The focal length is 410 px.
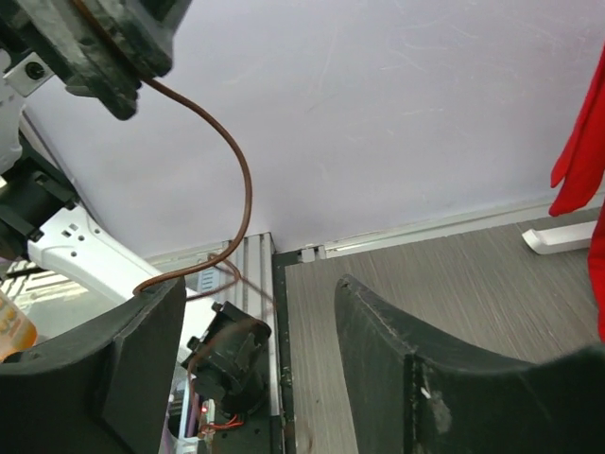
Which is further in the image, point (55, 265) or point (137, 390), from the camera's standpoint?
point (55, 265)

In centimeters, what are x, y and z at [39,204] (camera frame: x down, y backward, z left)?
(-2.2, -38.5, 26.4)

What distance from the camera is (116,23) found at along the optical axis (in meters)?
0.07

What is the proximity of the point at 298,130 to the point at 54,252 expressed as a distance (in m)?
0.39

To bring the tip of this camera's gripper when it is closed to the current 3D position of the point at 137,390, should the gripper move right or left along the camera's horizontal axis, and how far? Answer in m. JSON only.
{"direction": "left", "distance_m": 0.022}

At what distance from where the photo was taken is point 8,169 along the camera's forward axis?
375 mm

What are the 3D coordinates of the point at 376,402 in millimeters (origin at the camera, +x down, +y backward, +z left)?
(40, -95, -17)

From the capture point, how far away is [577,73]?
2.012 feet

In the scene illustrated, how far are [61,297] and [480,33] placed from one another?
0.80m

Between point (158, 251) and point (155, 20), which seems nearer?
point (155, 20)

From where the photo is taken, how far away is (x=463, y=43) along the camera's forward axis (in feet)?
1.88

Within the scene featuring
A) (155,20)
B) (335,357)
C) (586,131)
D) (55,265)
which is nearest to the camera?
(155,20)

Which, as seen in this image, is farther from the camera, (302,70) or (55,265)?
(302,70)

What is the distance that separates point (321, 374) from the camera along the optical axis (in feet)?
1.70

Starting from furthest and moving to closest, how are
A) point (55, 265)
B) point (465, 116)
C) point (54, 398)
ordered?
point (465, 116)
point (55, 265)
point (54, 398)

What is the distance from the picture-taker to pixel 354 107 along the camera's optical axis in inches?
24.27

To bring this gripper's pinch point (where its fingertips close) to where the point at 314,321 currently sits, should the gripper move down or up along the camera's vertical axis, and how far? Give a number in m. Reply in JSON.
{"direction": "down", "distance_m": 0.114}

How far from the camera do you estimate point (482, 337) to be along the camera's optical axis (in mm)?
518

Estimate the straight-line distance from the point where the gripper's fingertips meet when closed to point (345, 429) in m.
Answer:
0.38

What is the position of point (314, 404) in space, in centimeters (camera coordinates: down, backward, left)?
(21.3, -48.9, -1.3)

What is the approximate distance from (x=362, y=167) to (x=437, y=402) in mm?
637

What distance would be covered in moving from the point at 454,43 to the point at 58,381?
630 mm

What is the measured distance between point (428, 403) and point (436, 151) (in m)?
0.65

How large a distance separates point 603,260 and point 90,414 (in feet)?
1.94

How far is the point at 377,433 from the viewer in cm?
9.5

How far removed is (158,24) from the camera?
0.249 ft

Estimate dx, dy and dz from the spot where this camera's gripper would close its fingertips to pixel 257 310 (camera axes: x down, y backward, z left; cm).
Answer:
(10.7, -46.7, 5.2)
